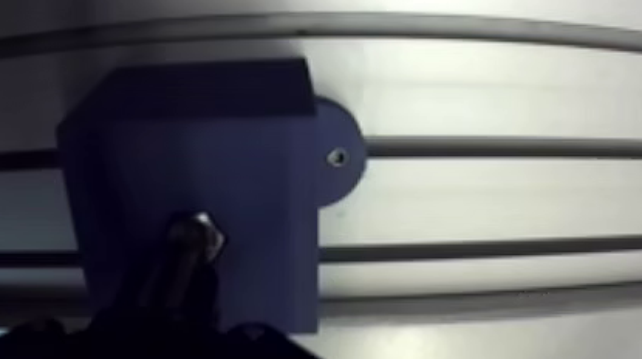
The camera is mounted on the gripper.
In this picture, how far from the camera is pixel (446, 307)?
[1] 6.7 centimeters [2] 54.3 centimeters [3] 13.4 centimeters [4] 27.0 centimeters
4
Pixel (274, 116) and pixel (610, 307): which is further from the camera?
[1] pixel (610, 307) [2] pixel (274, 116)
1
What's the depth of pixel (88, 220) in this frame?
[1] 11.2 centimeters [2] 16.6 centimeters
2
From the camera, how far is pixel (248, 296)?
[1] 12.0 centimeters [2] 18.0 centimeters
2
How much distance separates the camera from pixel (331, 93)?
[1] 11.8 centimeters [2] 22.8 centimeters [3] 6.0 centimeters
2
